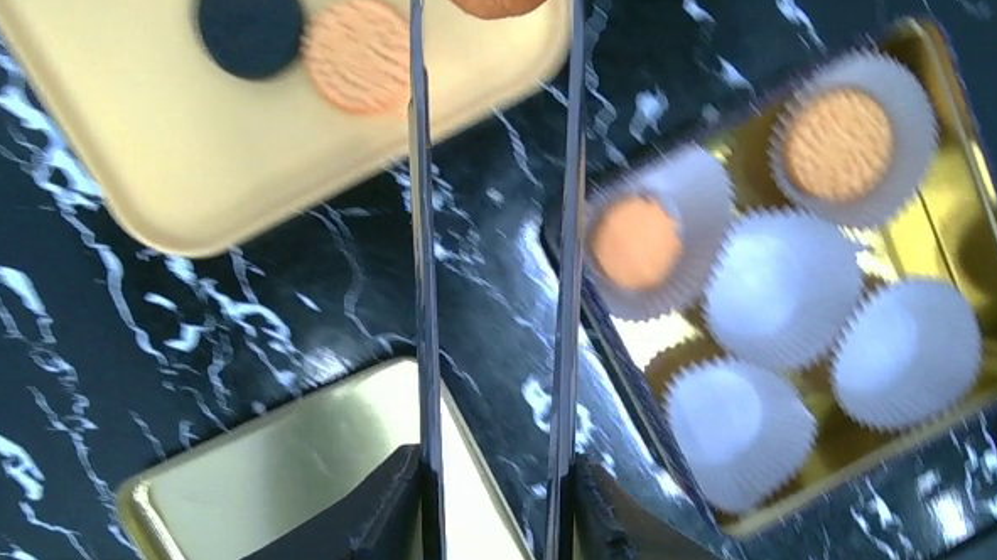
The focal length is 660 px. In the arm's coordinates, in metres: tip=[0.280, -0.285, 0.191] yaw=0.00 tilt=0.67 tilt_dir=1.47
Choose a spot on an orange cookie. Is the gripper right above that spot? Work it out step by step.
Orange cookie: at (358, 39)
Spot straight below the gripper: (474, 346)
Error right in the image ≈ -0.051 m
Error up in the image ≈ 0.135 m
Image right, in the arm's axes = (cos(yaw), sin(yaw)) = (cos(0.00), sin(0.00)) = (1.000, 0.000)
Image up, in the arm's axes = (-sin(yaw), cos(yaw)) = (0.000, 1.000)
Move = error right * image right + error up * image up = -0.051 * (1.000, 0.000) + 0.135 * (0.000, 1.000) = (-0.051, 0.135) m
New position = tip + move = (0.280, -0.285) + (-0.051, 0.135) = (0.229, -0.150) m
Distance to move = sqrt((-0.051)^2 + 0.135^2) = 0.144 m
Lined up (within 0.02 m)? 0.144 >= 0.02, so no
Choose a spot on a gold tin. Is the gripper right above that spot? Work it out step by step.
Gold tin: at (215, 503)
Spot straight below the gripper: (474, 346)
Error right in the image ≈ -0.132 m
Error up in the image ≈ -0.081 m
Image right, in the arm's axes = (cos(yaw), sin(yaw)) = (cos(0.00), sin(0.00)) = (1.000, 0.000)
Image up, in the arm's axes = (-sin(yaw), cos(yaw)) = (0.000, 1.000)
Move = error right * image right + error up * image up = -0.132 * (1.000, 0.000) + (-0.081) * (0.000, 1.000) = (-0.132, -0.081) m
New position = tip + move = (0.280, -0.285) + (-0.132, -0.081) = (0.148, -0.366) m
Distance to move = sqrt((-0.132)^2 + (-0.081)^2) = 0.155 m
Lined up (within 0.02 m)? 0.155 >= 0.02, so no
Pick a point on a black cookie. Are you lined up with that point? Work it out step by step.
Black cookie: at (248, 9)
Spot straight below the gripper: (474, 346)
Error right in the image ≈ -0.096 m
Error up in the image ≈ 0.145 m
Image right, in the arm's axes = (cos(yaw), sin(yaw)) = (cos(0.00), sin(0.00)) = (1.000, 0.000)
Image up, in the arm's axes = (-sin(yaw), cos(yaw)) = (0.000, 1.000)
Move = error right * image right + error up * image up = -0.096 * (1.000, 0.000) + 0.145 * (0.000, 1.000) = (-0.096, 0.145) m
New position = tip + move = (0.280, -0.285) + (-0.096, 0.145) = (0.184, -0.140) m
Distance to move = sqrt((-0.096)^2 + 0.145^2) = 0.174 m
Lined up (within 0.02 m)? 0.174 >= 0.02, so no
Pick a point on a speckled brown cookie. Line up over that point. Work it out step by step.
Speckled brown cookie: at (837, 144)
Spot straight below the gripper: (474, 346)
Error right in the image ≈ 0.163 m
Error up in the image ≈ 0.098 m
Image right, in the arm's axes = (cos(yaw), sin(yaw)) = (cos(0.00), sin(0.00)) = (1.000, 0.000)
Image up, in the arm's axes = (-sin(yaw), cos(yaw)) = (0.000, 1.000)
Move = error right * image right + error up * image up = 0.163 * (1.000, 0.000) + 0.098 * (0.000, 1.000) = (0.163, 0.098) m
New position = tip + move = (0.280, -0.285) + (0.163, 0.098) = (0.443, -0.187) m
Distance to move = sqrt(0.163^2 + 0.098^2) = 0.190 m
Lined up before moving (within 0.02 m)? 0.190 >= 0.02, so no
